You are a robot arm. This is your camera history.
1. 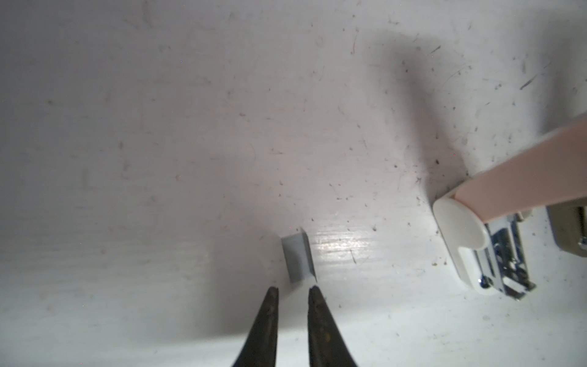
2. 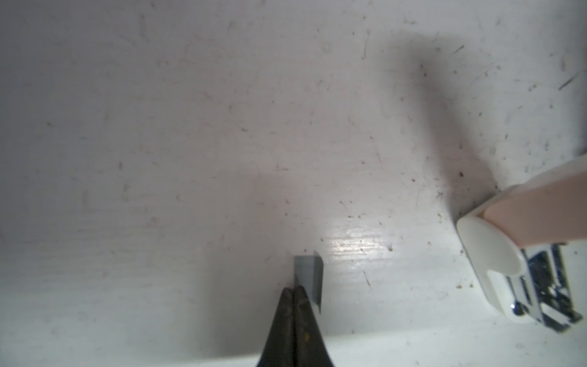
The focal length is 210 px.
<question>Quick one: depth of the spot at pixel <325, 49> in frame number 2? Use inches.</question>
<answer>Approximately 3 in.</answer>
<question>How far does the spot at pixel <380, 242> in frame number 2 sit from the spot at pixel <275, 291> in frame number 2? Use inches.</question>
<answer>Straight line: 2 in.</answer>
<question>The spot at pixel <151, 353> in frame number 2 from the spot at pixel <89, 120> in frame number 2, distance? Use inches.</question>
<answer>4 in</answer>
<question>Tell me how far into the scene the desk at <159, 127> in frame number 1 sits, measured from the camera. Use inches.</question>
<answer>It's about 3 in away.</answer>
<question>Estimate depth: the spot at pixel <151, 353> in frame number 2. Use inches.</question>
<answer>About 4 in from the camera.</answer>
